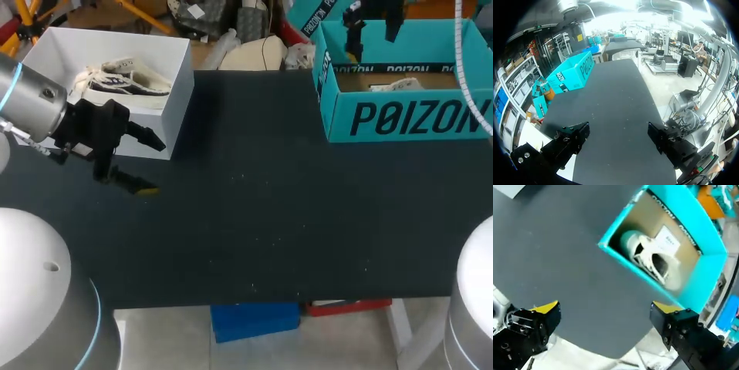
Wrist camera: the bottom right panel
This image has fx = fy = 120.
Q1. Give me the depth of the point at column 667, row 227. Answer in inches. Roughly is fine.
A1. around 16 inches

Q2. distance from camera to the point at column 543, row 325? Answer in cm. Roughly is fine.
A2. around 8 centimetres

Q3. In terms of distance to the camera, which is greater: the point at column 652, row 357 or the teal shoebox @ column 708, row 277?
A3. the point at column 652, row 357

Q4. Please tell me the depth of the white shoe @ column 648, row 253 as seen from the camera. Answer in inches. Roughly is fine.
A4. around 13 inches

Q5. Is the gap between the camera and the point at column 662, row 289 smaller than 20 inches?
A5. yes

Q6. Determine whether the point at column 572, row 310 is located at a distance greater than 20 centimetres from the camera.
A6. yes

